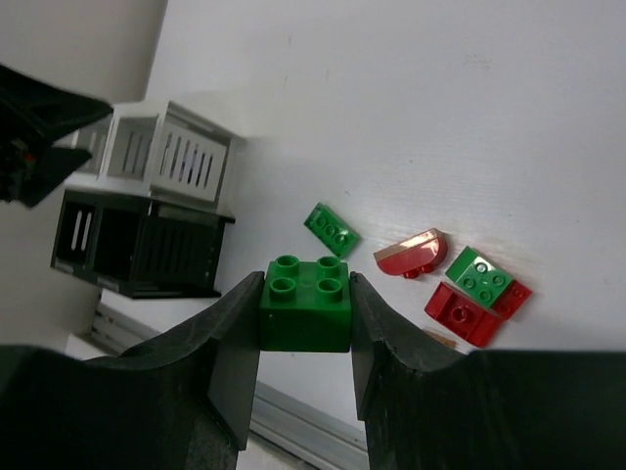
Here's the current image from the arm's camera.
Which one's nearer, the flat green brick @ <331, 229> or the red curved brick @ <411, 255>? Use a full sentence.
For the flat green brick @ <331, 229> versus the red curved brick @ <411, 255>, closer to the camera is the red curved brick.
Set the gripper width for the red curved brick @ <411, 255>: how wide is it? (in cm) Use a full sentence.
Measured across, the red curved brick @ <411, 255> comes to 3.6 cm.
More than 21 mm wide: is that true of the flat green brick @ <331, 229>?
Yes
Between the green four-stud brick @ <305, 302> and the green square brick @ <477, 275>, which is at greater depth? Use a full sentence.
Measured from the camera, the farther of the green four-stud brick @ <305, 302> and the green square brick @ <477, 275> is the green square brick.
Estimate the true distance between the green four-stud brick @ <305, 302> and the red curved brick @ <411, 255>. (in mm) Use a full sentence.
The straight-line distance between the green four-stud brick @ <305, 302> and the red curved brick @ <411, 255> is 238 mm.
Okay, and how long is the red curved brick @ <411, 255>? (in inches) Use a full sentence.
A ruler laid along the red curved brick @ <411, 255> would read about 2.5 in.
